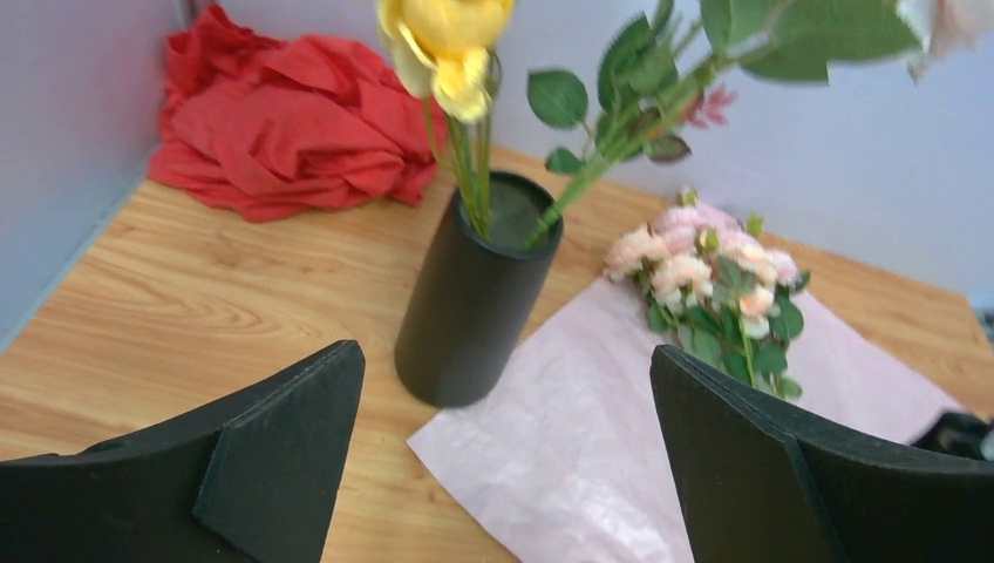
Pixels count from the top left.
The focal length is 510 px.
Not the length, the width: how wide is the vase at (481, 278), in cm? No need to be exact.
8cm

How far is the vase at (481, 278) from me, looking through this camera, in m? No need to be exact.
0.30m

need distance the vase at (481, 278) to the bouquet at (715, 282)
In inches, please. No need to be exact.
14in

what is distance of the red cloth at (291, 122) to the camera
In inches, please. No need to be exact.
19in

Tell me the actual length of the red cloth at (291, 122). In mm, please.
293mm

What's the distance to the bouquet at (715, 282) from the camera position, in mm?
553mm

